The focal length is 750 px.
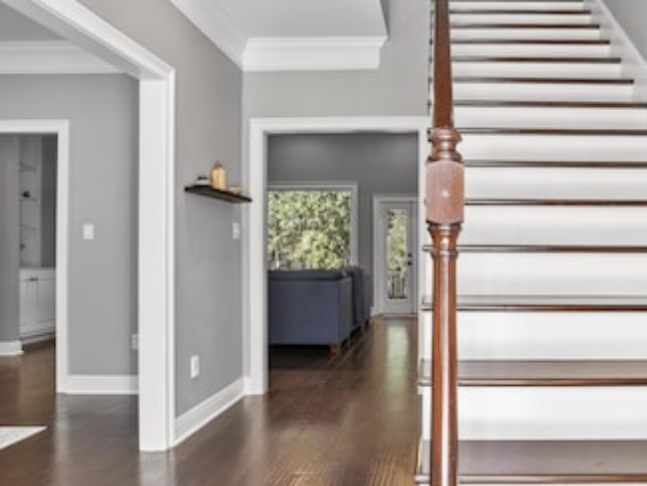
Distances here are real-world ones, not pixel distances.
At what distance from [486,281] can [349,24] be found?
9.05 ft

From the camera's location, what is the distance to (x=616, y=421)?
6.22ft

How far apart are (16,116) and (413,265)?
22.4ft

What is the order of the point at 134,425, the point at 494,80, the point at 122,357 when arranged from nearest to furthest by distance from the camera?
the point at 494,80 < the point at 134,425 < the point at 122,357

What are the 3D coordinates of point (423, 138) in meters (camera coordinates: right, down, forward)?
(0.66, -0.69, 4.95)

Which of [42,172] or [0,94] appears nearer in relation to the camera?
[0,94]

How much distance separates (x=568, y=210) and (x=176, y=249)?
2.22 m

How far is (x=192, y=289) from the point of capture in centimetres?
439

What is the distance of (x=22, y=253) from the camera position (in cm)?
883

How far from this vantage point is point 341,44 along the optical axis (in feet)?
16.8

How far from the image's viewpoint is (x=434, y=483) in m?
1.41

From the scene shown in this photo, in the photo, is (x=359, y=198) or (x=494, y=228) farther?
(x=359, y=198)

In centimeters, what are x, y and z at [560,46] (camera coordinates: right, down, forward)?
(139, -115, 428)

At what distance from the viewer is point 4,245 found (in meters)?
7.94

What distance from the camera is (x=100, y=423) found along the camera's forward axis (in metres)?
4.75

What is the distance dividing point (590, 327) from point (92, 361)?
446 centimetres

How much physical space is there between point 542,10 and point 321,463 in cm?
330

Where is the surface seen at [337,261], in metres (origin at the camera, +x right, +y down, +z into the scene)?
(0.25, 0.29, 11.81)

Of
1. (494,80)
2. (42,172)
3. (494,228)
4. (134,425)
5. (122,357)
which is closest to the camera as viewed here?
(494,228)

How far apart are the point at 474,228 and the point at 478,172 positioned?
0.31m

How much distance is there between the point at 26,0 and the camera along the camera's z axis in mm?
2772

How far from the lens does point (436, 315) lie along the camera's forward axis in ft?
4.78
